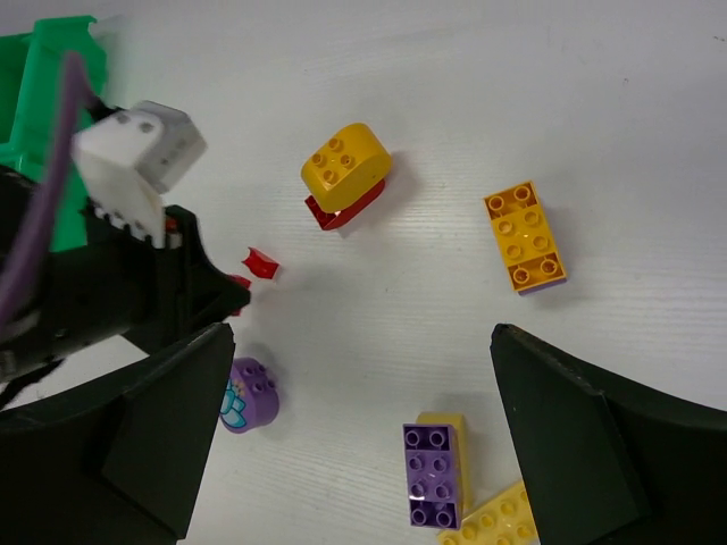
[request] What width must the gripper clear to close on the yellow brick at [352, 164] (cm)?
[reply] about 6.0 cm
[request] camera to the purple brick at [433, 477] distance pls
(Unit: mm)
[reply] about 276 mm
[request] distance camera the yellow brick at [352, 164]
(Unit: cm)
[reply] about 30.2 cm
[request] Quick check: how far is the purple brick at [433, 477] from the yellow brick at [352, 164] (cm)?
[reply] about 20.8 cm
